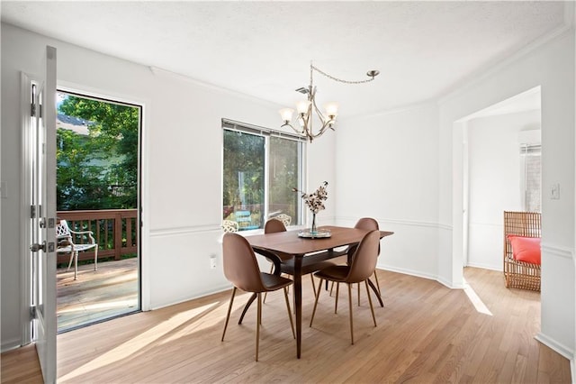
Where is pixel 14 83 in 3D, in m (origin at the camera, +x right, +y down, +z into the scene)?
(-2.06, -0.82, 2.39)

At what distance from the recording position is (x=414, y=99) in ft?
13.9

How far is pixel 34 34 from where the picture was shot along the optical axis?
247 cm

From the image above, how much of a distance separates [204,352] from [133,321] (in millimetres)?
962

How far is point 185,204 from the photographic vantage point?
345 cm

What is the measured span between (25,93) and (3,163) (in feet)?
1.83

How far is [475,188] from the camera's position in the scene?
199 inches

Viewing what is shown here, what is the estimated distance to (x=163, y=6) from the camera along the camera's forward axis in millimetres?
2100

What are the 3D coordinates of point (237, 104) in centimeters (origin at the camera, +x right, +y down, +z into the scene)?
(-64, -111, 400)

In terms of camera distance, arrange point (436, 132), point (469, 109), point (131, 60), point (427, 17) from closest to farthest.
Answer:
point (427, 17)
point (131, 60)
point (469, 109)
point (436, 132)

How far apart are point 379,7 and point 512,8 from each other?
89 centimetres

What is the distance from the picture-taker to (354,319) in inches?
116

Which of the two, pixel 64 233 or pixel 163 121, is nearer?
pixel 163 121

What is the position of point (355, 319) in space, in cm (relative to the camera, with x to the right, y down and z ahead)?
(63, 119, 296)

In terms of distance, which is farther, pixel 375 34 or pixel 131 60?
pixel 131 60

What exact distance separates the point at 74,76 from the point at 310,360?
296 centimetres

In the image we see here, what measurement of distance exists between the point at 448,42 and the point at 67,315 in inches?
168

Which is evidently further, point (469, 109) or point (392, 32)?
point (469, 109)

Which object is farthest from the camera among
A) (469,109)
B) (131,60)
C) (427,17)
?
(469,109)

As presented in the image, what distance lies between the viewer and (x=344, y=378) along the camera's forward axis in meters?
2.03

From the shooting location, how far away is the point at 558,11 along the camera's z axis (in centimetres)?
213

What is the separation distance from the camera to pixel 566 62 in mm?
2363

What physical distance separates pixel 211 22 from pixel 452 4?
64.1 inches
